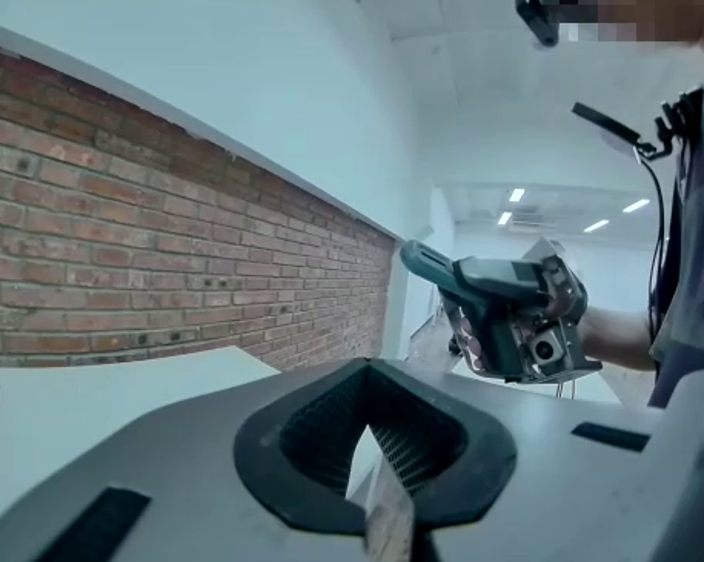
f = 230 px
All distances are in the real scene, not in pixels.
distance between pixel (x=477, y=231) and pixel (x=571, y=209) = 2.3 metres.
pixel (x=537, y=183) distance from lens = 1.7 metres.
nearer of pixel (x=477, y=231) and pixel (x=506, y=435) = Pixel (x=506, y=435).
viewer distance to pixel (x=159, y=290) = 0.6 metres.
